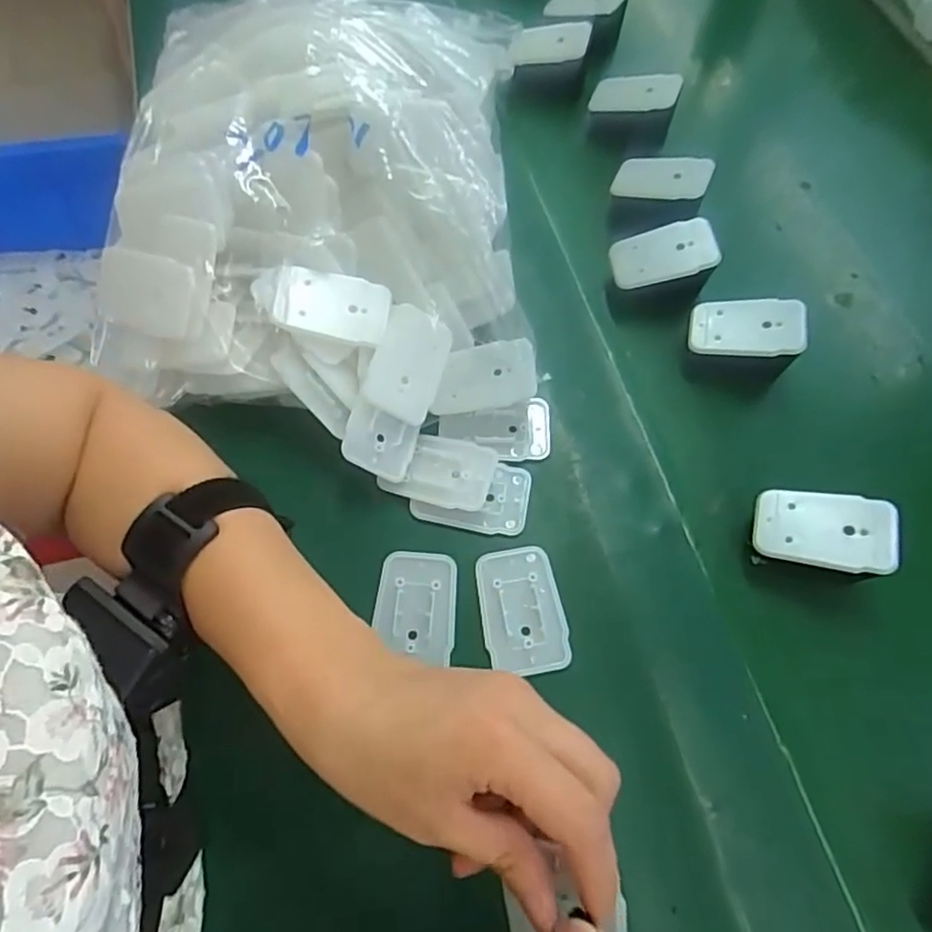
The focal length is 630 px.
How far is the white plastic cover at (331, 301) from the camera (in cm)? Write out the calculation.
Edge pixels: (274, 292), (388, 319)
Actual size ≈ 7.0 cm
Apparent size = √((388 − 274)² + (319 − 292)²) = 117 px
Depth = focal length × actual size ÷ apparent size = 630 × 7.0 ÷ 117 = 37.7 cm
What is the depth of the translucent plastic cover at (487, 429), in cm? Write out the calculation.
Edge pixels: (438, 434), (550, 425)
Actual size ≈ 7.0 cm
Apparent size = √((550 − 438)² + (434 − 425)²) = 112 px
Depth = focal length × actual size ÷ apparent size = 630 × 7.0 ÷ 112 = 39.4 cm
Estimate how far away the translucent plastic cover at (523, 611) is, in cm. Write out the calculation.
Edge pixels: (511, 550), (534, 675)
Actual size ≈ 7.1 cm
Apparent size = √((534 − 511)² + (675 − 550)²) = 127 px
Depth = focal length × actual size ÷ apparent size = 630 × 7.1 ÷ 127 = 35.2 cm
